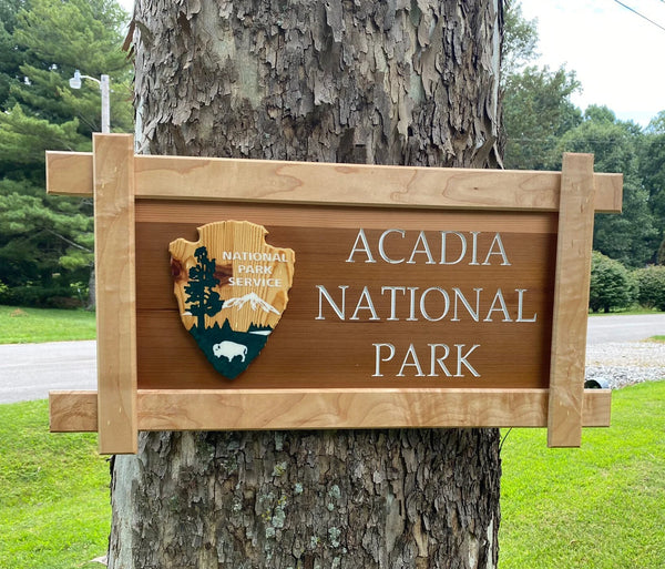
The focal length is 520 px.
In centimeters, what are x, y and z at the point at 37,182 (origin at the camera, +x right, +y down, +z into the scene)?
(-976, -337, 1730)

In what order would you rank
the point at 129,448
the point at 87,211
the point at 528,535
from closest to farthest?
the point at 129,448
the point at 528,535
the point at 87,211

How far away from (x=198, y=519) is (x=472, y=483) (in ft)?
2.15

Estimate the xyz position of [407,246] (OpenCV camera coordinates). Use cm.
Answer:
(17, -8, 118)

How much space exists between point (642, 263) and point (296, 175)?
117 feet

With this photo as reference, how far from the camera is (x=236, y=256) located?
1120 mm

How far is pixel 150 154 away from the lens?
124 centimetres

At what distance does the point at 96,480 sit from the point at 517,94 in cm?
2386

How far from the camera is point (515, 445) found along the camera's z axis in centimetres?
472

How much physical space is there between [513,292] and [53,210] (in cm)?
1779

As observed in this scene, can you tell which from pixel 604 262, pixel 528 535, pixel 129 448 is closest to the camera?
pixel 129 448

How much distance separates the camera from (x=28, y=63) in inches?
745

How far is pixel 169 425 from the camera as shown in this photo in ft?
3.64

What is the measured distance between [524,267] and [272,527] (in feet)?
2.67

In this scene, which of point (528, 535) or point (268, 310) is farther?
point (528, 535)

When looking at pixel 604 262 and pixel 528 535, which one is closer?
pixel 528 535

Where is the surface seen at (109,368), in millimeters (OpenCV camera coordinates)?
(-470, 177, 1103)

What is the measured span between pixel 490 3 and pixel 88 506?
3.90 metres

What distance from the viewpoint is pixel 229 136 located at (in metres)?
1.17

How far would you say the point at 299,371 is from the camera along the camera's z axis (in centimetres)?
116

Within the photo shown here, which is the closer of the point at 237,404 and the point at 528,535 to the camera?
the point at 237,404

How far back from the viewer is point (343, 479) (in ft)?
3.84

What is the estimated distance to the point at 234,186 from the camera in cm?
111
